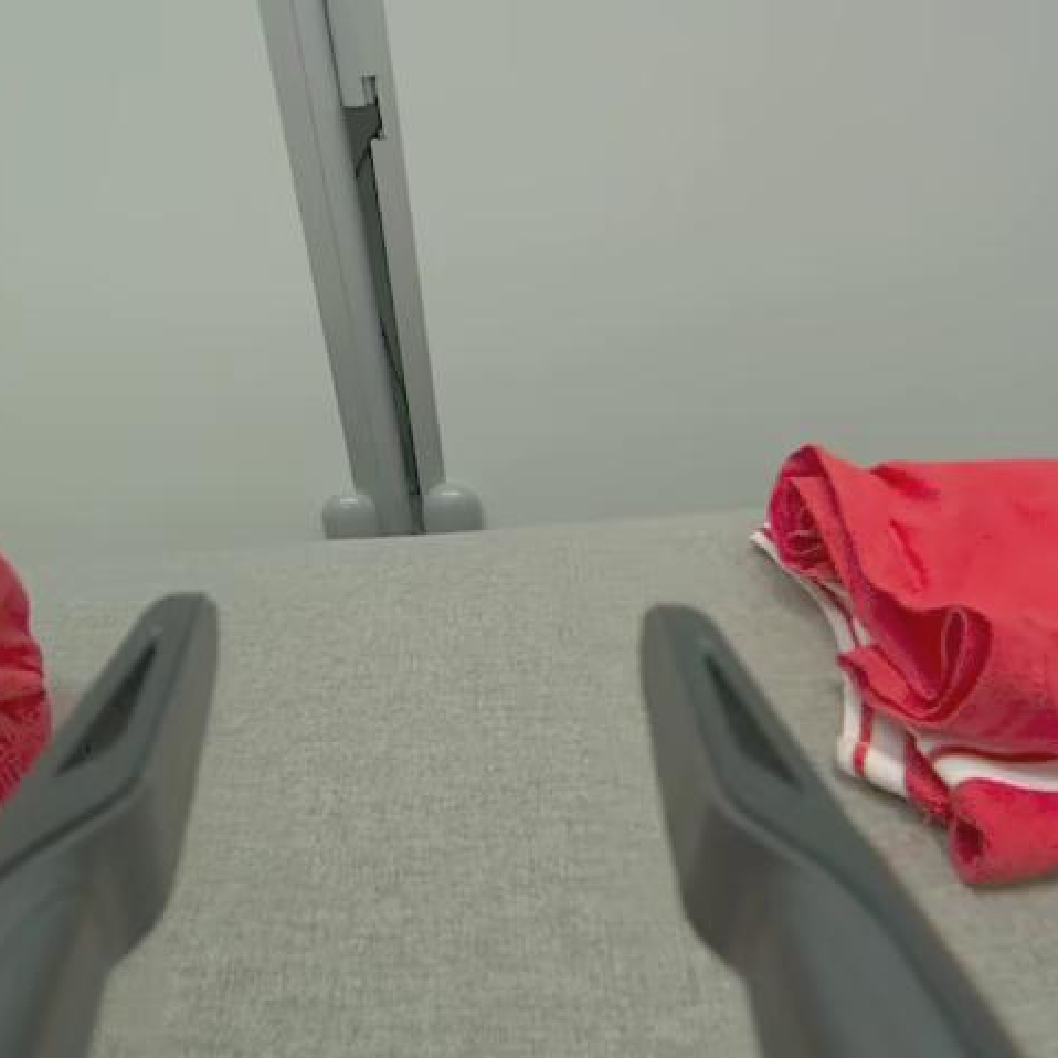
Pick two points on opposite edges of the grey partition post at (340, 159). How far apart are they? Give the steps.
Actual size ≈ 6.4 cm
Edge pixels: (292, 168), (401, 149)
Size in pixels = sqrt((401 - 292)^2 + (168 - 149)^2) = 111 px
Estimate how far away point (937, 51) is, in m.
0.555
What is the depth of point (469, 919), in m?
0.251
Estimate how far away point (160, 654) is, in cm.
9.5
